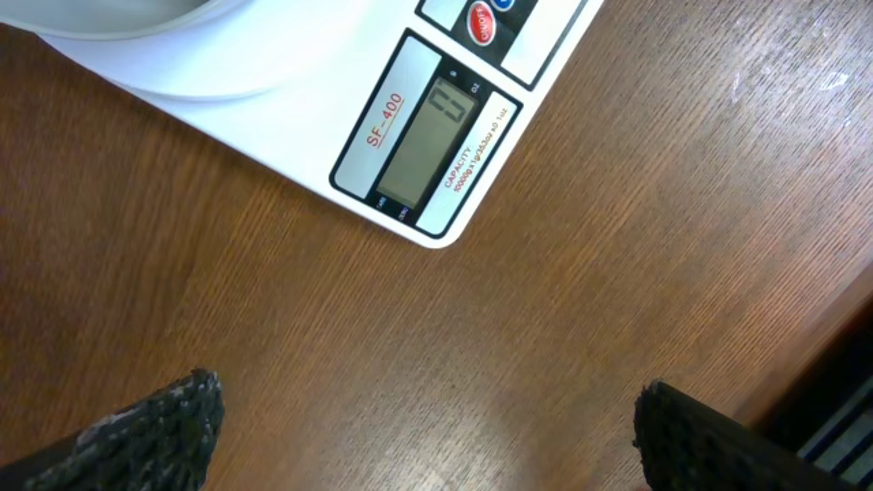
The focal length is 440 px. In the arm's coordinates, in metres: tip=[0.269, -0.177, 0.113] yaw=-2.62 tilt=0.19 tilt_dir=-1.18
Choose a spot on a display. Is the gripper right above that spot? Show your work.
Display: at (446, 108)
Where the gripper would land: (429, 248)
Gap right in the image ~ 0.006 m
Gap up in the image ~ 0.065 m
Image right, in the arm's axes = (cos(yaw), sin(yaw)) = (cos(-2.62), sin(-2.62)) = (-0.867, -0.498)
Image up, in the arm's axes = (-sin(yaw), cos(yaw)) = (0.498, -0.867)
Move = gap right * image right + gap up * image up = 0.006 * (-0.867, -0.498) + 0.065 * (0.498, -0.867) = (0.027, -0.059) m
Target = tip + move = (0.269, -0.177) + (0.027, -0.059) = (0.296, -0.236) m
Length of the move = sqrt(0.027**2 + (-0.059)**2) = 0.065 m
Lined up (within 0.02 m)? 0.065 >= 0.02, so no
